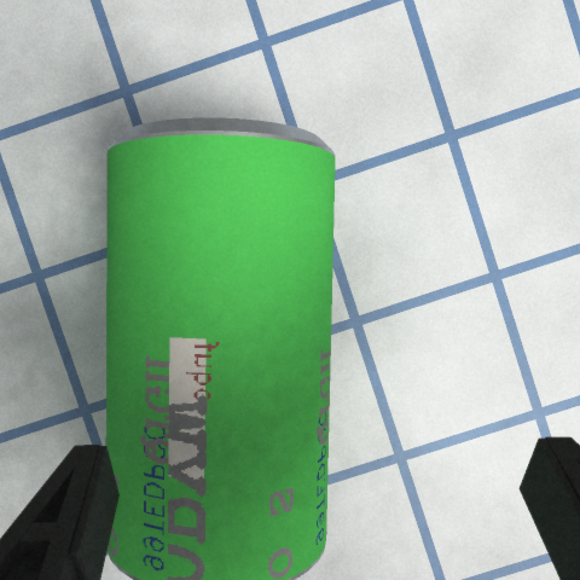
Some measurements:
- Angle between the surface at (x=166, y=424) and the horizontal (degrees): 20 degrees
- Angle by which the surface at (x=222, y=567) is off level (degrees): 8 degrees
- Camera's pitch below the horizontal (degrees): 86 degrees
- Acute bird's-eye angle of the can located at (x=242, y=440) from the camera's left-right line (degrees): 89 degrees
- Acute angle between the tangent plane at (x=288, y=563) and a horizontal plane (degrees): 38 degrees
